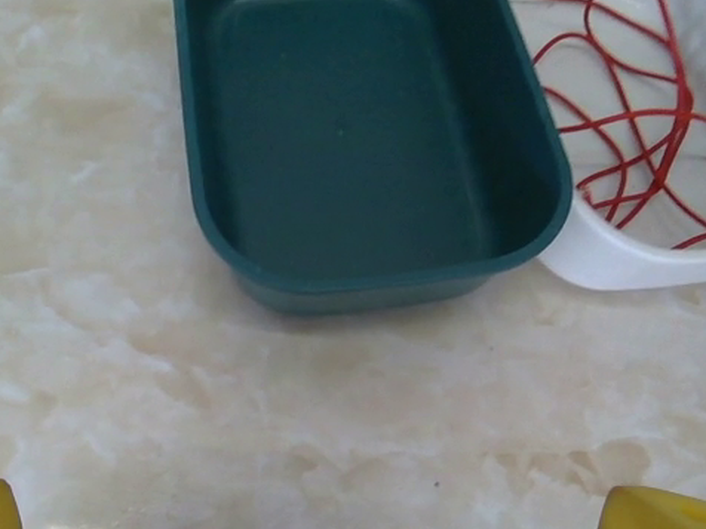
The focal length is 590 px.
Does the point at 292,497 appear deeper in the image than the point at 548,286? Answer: No.
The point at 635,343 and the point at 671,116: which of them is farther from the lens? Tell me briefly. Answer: The point at 671,116, by depth.
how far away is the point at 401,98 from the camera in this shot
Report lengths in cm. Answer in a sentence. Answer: The depth is 35.3 cm.
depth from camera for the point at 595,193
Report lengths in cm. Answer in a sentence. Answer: It's roughly 34.7 cm from the lens.
